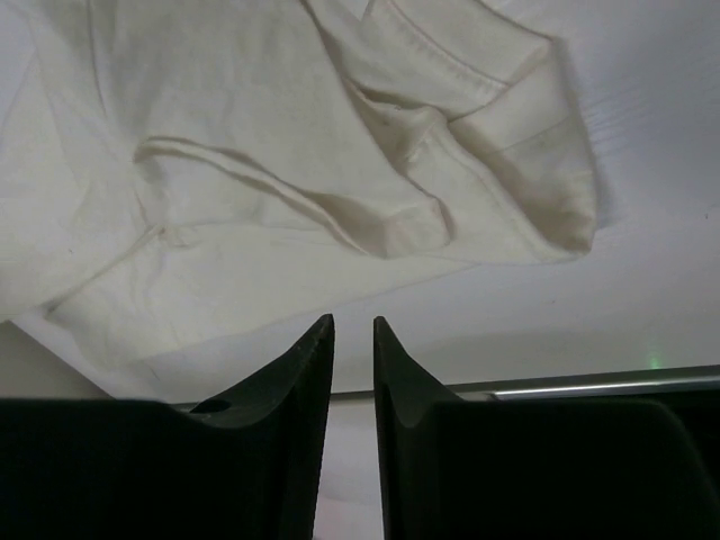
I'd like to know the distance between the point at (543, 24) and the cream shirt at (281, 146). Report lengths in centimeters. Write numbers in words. fourteen centimetres
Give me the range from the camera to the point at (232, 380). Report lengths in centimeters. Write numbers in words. fifty centimetres
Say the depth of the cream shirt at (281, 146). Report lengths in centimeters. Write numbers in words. twenty-four centimetres
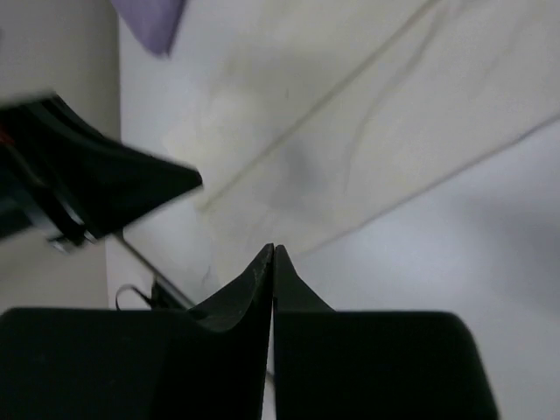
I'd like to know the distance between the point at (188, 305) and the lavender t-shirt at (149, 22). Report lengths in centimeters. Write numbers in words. forty-three centimetres
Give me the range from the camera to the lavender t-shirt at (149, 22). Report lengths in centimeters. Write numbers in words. forty-seven centimetres
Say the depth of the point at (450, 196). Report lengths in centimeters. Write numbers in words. twenty-seven centimetres
